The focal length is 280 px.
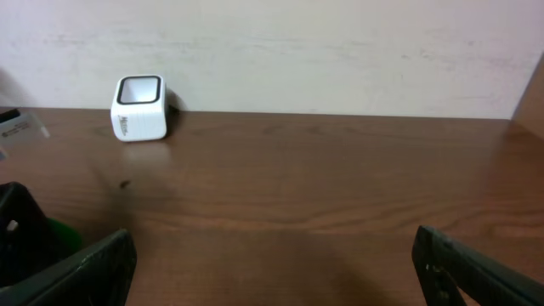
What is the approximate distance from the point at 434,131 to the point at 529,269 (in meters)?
0.322

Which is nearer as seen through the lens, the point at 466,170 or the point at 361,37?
the point at 466,170

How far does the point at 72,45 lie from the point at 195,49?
24.7 centimetres

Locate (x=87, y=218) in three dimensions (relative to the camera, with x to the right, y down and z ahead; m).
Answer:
(-0.218, 0.080, 0.329)

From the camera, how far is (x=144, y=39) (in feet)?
1.772

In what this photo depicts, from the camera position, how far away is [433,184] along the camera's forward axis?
39.8 cm

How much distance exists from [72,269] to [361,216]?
319 millimetres

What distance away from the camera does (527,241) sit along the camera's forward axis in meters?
0.308

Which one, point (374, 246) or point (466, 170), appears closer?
point (374, 246)

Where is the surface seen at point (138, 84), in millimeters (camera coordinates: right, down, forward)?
(-245, -126, 512)

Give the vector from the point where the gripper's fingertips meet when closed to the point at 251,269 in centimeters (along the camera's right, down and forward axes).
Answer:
(-1.8, 8.2, 17.9)

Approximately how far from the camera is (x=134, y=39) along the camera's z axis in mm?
540

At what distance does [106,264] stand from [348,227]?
28.5cm

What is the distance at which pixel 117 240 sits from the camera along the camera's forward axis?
8.7 centimetres

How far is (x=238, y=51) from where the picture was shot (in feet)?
1.804

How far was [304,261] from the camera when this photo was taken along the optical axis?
0.282 meters

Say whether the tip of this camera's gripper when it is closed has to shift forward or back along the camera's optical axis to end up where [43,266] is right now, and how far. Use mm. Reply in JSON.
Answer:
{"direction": "forward", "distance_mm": 101}

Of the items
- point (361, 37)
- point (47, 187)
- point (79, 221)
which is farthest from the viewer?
point (361, 37)

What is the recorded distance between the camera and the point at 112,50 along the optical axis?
0.551 meters

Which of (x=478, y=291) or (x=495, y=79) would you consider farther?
(x=495, y=79)

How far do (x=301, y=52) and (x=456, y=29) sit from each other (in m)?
0.296

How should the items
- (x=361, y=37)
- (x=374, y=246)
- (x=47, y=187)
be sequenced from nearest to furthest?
(x=374, y=246)
(x=47, y=187)
(x=361, y=37)

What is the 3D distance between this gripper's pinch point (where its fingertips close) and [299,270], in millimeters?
199

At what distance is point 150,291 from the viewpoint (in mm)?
251

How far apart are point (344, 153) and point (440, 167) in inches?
5.90

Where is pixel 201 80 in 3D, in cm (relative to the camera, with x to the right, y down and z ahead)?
(-14.2, -15.1, 58.0)

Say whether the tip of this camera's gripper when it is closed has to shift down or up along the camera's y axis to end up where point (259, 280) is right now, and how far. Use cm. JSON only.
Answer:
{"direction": "down", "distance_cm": 8.9}
